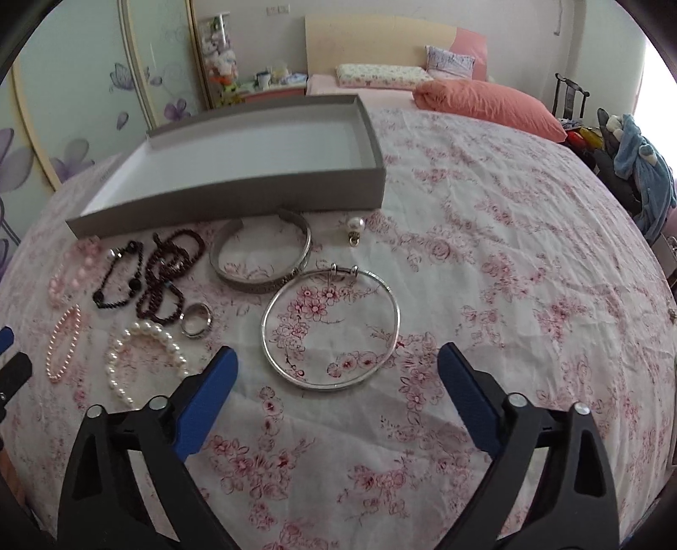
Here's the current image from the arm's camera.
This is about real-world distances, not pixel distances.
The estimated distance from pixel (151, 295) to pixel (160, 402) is 0.108 m.
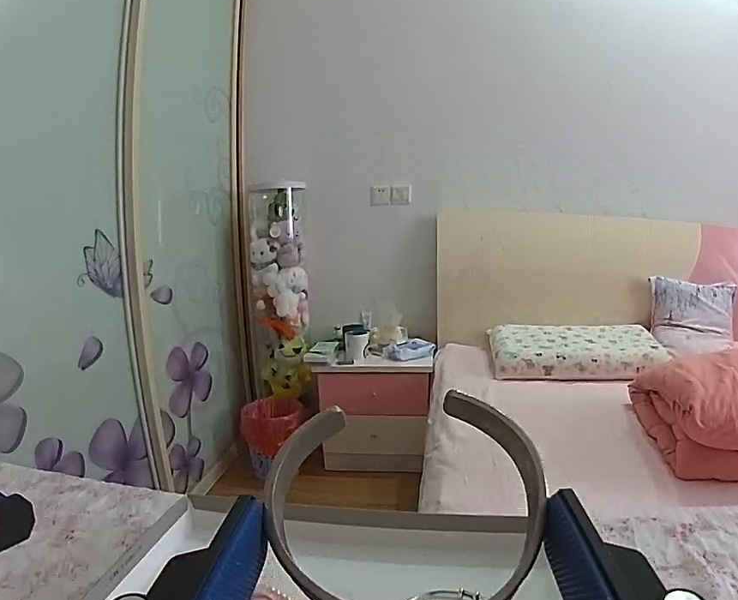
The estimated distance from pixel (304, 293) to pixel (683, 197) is 1.754 m.
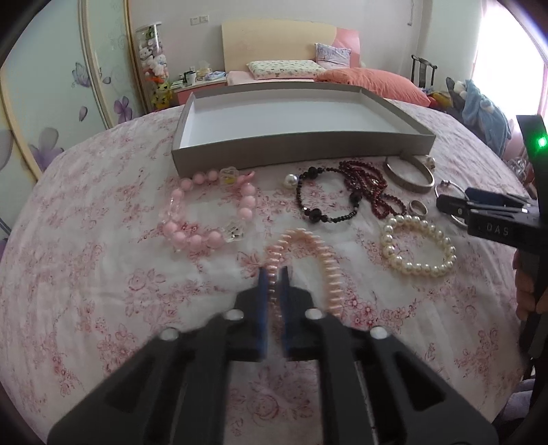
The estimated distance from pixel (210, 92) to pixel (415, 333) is 0.403 m.
